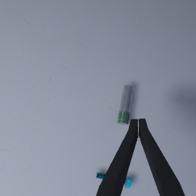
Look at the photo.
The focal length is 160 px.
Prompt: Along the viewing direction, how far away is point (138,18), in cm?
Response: Maybe 34.4 centimetres.

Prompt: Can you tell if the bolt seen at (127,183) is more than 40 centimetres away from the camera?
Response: nope

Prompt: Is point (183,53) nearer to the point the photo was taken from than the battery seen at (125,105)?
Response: nope

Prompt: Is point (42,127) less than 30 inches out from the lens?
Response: yep

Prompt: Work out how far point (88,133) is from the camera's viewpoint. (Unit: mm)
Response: The camera is 271 millimetres from point (88,133).

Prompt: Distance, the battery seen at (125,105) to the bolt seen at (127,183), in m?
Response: approx 0.111 metres

